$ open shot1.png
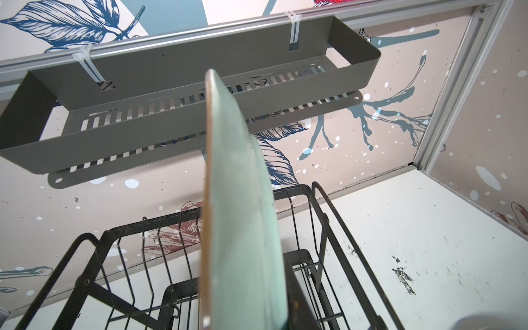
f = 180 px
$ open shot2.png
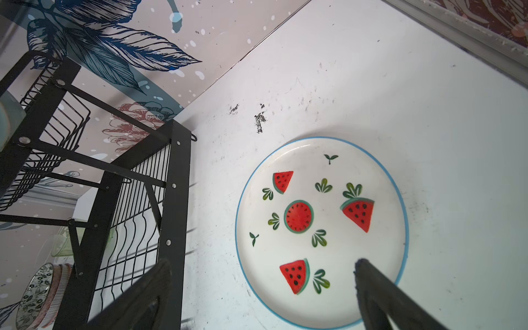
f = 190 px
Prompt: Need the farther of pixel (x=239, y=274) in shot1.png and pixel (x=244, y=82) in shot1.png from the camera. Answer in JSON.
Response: {"value": "pixel (x=244, y=82) in shot1.png"}

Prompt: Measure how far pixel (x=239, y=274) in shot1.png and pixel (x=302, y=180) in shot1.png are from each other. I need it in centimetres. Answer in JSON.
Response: {"value_cm": 48.4}

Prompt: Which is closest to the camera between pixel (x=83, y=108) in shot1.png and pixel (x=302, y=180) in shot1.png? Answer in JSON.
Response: {"value": "pixel (x=83, y=108) in shot1.png"}

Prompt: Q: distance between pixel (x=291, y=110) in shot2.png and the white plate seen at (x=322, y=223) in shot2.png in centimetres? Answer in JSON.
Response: {"value_cm": 19.7}

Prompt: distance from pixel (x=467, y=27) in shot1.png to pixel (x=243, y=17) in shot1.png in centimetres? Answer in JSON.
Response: {"value_cm": 51.0}

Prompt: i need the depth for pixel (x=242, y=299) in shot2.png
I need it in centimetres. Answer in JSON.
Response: {"value_cm": 26.3}

